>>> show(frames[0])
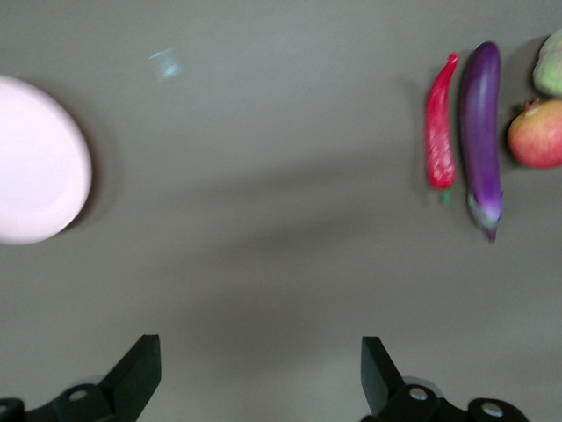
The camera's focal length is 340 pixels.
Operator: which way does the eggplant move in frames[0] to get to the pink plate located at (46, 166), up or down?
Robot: Down.
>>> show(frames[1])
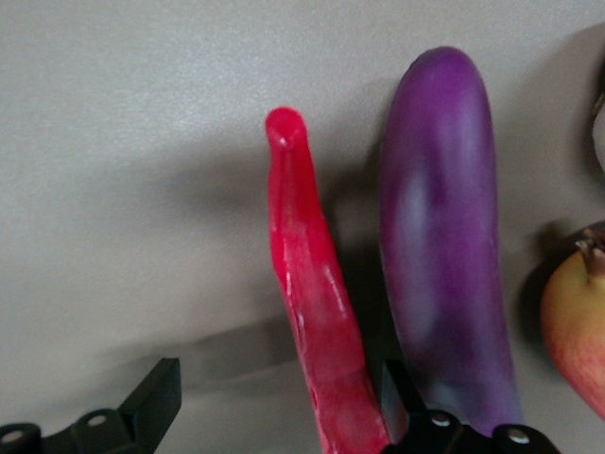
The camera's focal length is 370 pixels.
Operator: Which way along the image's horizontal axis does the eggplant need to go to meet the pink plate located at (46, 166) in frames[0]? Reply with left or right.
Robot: Left.
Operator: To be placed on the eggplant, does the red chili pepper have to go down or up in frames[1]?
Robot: Up.
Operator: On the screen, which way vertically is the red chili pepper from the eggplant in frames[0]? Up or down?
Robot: Down.
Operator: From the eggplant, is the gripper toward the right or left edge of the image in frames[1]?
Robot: Left.
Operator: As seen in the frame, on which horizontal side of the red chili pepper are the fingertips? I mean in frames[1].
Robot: Left.
